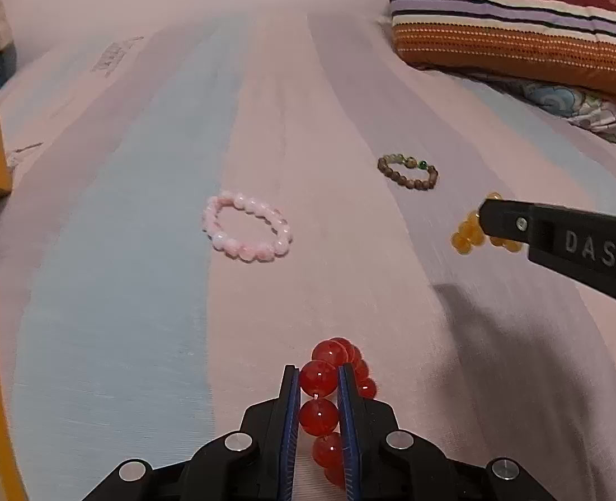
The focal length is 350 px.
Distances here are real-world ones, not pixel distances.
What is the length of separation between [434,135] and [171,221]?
335mm

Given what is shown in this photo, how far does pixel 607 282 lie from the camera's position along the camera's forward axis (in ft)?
0.201

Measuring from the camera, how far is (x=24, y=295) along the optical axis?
0.669ft

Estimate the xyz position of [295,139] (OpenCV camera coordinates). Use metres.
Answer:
(-0.014, -0.125, 0.370)

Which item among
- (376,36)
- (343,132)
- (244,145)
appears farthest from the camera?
(376,36)

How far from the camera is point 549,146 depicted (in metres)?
0.454

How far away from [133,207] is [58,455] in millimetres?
211

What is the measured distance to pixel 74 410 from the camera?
0.502ft

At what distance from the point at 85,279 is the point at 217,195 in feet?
0.429

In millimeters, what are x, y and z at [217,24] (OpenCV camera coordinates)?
(-265, -680, 837)

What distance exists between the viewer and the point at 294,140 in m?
0.368

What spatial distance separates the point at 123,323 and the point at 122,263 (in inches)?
2.13

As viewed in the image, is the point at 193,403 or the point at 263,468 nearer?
the point at 263,468

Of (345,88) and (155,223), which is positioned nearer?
(155,223)

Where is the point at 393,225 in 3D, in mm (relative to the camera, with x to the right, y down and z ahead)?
(68, -21, 269)

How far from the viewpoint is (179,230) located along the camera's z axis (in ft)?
0.836

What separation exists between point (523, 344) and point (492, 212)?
110mm

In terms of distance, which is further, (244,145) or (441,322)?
(244,145)

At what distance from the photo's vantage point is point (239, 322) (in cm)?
20.0

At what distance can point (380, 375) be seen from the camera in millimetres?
182

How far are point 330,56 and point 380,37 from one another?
260mm

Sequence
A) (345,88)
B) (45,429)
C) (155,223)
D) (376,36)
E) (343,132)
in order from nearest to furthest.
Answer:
(45,429), (155,223), (343,132), (345,88), (376,36)

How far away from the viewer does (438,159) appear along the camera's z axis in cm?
36.0
